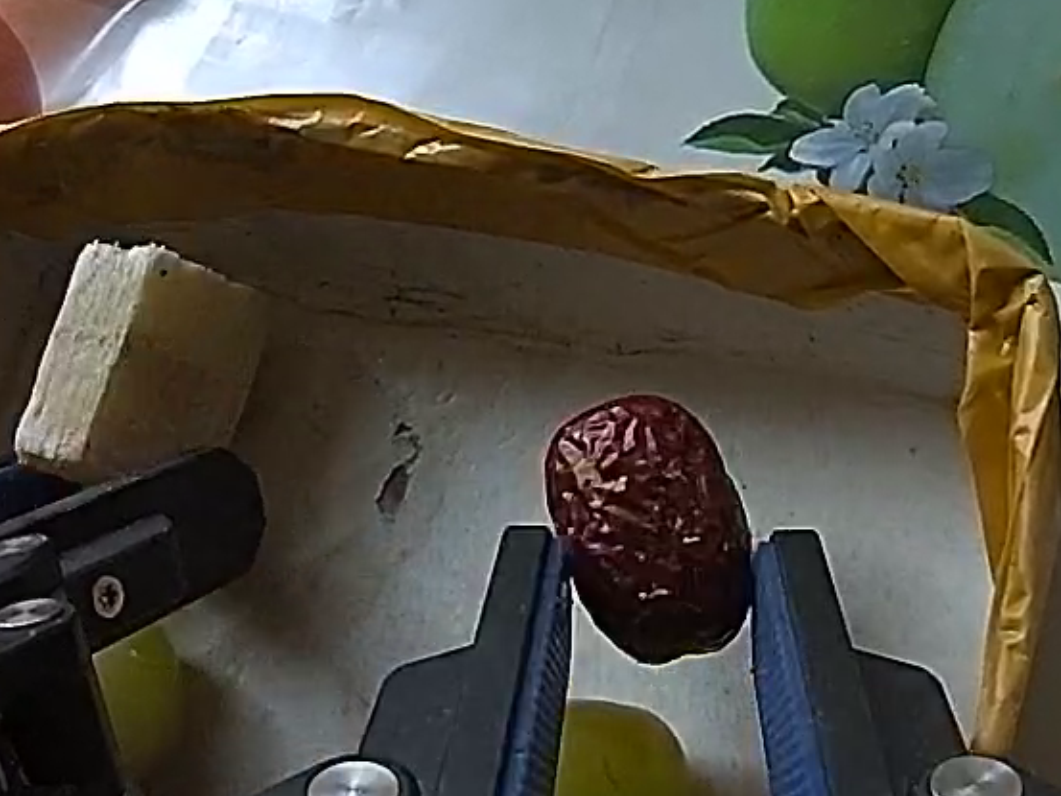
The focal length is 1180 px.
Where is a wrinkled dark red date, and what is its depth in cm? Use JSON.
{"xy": [645, 511], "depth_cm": 12.3}
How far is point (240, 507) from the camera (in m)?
0.16
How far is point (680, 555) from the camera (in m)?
0.12
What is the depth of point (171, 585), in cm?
13.5
